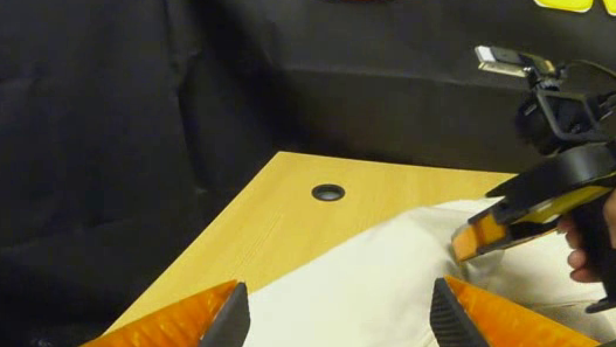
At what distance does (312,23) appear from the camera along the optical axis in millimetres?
617

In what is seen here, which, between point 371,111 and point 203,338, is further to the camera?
point 371,111

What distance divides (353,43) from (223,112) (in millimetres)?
336

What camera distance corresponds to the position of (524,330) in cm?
9.7

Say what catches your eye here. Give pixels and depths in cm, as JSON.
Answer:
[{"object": "sleeve", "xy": [324, 325], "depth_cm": 34.2}]

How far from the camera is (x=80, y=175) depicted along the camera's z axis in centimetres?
72.8

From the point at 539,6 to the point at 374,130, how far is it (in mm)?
388

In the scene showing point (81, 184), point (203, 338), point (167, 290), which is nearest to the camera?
point (203, 338)

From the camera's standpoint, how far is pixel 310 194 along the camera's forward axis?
23.84 inches

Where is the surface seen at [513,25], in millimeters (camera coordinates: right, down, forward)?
(330, -267, 492)

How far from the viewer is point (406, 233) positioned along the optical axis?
447 mm

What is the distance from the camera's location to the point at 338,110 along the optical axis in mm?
677

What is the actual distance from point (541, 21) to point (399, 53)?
255mm

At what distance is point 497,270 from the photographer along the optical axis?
1.227 ft

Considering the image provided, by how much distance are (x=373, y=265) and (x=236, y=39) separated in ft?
1.777

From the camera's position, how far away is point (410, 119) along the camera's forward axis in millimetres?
636

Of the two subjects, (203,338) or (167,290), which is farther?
(167,290)

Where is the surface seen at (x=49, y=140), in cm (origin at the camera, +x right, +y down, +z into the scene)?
(-55.8, -6.1, 66.3)
